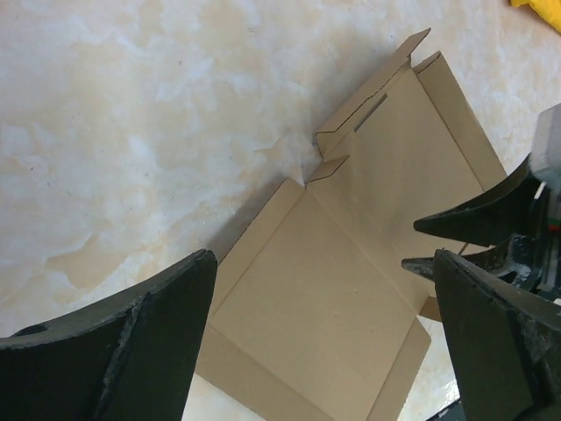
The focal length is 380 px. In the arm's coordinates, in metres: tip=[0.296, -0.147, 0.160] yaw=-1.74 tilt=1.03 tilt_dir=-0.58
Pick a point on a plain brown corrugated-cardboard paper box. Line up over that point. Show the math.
Plain brown corrugated-cardboard paper box: at (316, 344)
Going straight down, the gripper lands at: (210, 243)
Error right in the image ≈ 0.094 m
Error up in the image ≈ -0.089 m
Image right, in the arm's axes = (cos(yaw), sin(yaw)) = (cos(-1.74), sin(-1.74)) = (-0.168, -0.986)
Image up, in the arm's axes = (-sin(yaw), cos(yaw)) = (0.986, -0.168)
Move = error right × image right + error up × image up = 0.094 × (-0.168, -0.986) + (-0.089) × (0.986, -0.168) = (-0.104, -0.078) m
Target = tip + move = (0.296, -0.147) + (-0.104, -0.078) = (0.192, -0.225) m
Length of the move = √((-0.104)² + (-0.078)²) = 0.130 m
Lined up before moving (within 0.02 m)? 0.130 ≥ 0.02, so no
